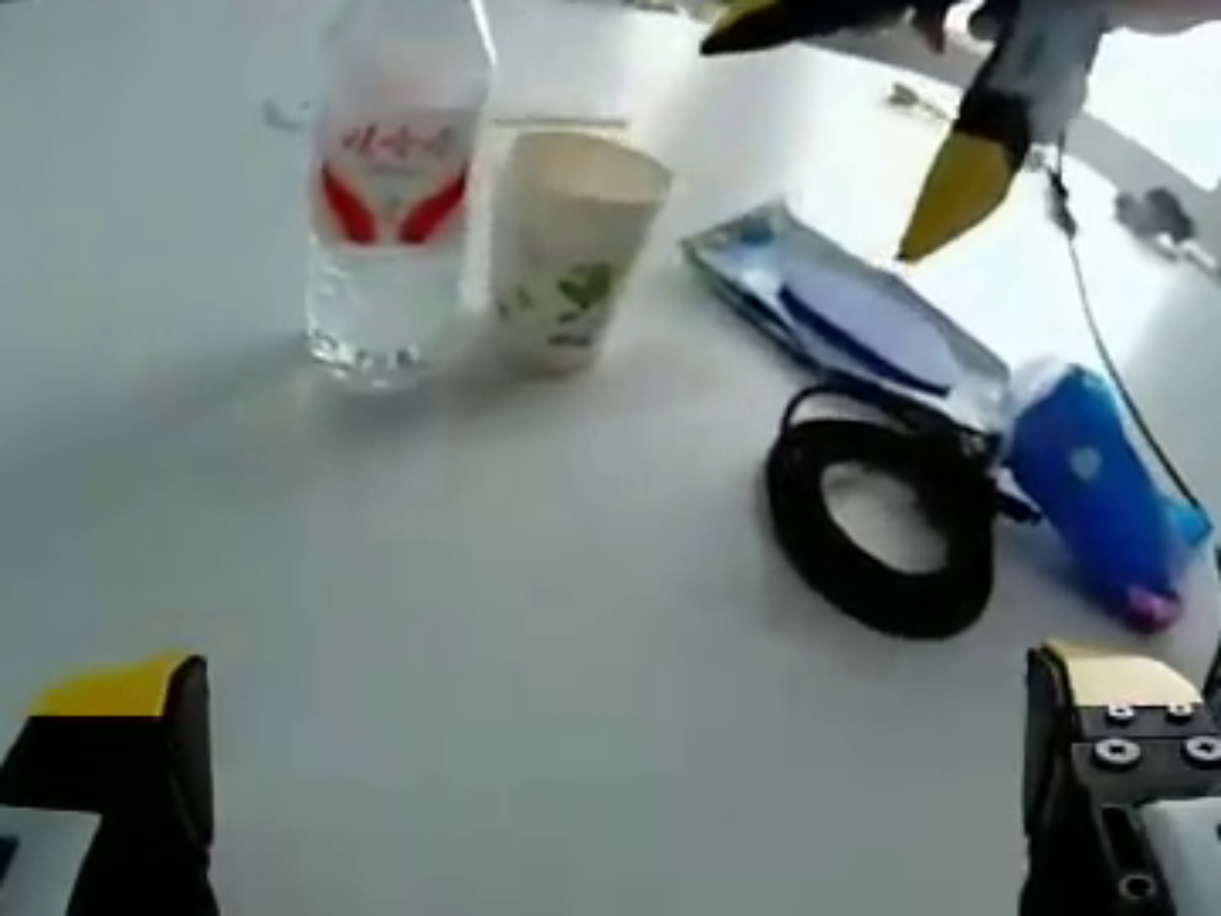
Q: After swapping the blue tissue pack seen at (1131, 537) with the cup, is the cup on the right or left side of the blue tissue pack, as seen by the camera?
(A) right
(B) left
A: A
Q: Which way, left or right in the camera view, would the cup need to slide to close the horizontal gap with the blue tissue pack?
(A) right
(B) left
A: A
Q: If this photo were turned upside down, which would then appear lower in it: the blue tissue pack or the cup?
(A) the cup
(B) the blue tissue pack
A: A
